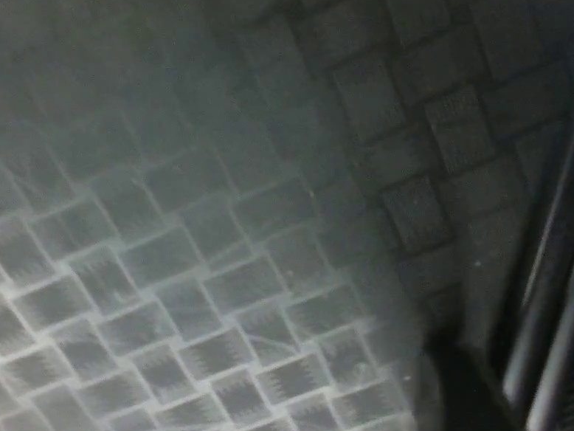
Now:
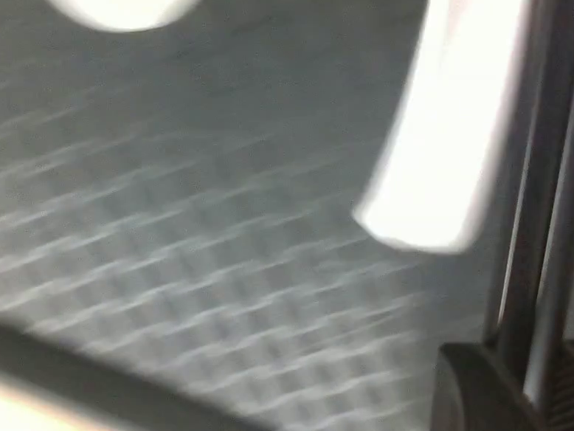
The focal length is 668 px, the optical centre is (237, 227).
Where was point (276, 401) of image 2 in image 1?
out of view
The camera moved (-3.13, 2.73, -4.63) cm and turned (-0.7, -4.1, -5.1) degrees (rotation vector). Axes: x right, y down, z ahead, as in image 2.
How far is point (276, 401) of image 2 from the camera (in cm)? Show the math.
Match in image 1: out of view, so can't triangulate
Estimated depth ≈ 18.3 cm
